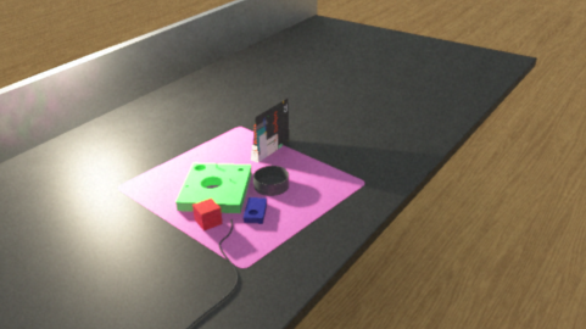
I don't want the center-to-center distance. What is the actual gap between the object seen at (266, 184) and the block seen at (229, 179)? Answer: 1.2 centimeters
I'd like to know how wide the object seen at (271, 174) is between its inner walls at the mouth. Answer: 7.1 centimeters
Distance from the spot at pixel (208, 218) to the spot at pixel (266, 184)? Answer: 14.6 centimeters
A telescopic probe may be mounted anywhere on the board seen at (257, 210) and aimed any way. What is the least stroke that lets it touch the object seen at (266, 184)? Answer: 2.6 centimeters
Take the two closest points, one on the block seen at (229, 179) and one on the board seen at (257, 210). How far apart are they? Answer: 1.0 centimeters
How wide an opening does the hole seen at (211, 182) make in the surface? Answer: 4.6 centimeters
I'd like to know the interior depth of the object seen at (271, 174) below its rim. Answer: 2.5 centimeters
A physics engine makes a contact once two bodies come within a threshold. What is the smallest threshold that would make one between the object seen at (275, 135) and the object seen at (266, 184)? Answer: 6.2 centimeters
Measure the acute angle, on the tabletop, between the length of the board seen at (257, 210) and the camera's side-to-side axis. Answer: 85°
